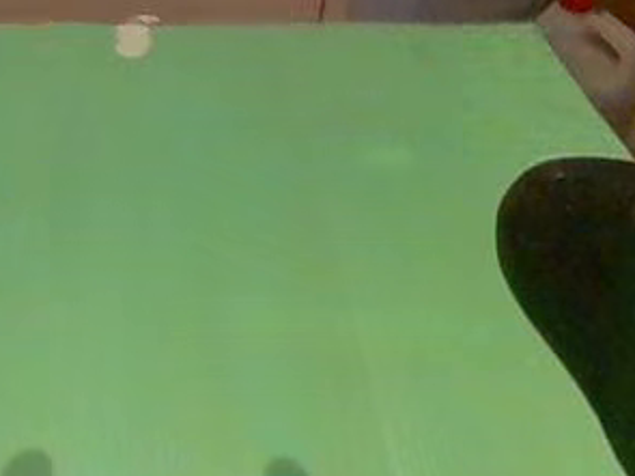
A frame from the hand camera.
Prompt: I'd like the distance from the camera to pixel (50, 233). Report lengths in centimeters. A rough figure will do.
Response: From the viewpoint of this photo, pixel (50, 233) is 35 centimeters away.

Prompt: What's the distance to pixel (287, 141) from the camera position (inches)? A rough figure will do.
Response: From the lens, pixel (287, 141) is about 16 inches away.

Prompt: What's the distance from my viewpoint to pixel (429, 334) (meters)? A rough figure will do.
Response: In camera coordinates, pixel (429, 334) has a depth of 0.34 meters.

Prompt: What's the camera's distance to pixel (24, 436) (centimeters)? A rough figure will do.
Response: From the viewpoint of this photo, pixel (24, 436) is 28 centimeters away.

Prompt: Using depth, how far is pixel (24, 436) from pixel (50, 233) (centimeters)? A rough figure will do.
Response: The segment joining pixel (24, 436) and pixel (50, 233) has a length of 10 centimeters.

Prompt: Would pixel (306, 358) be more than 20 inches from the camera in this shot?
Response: Nope

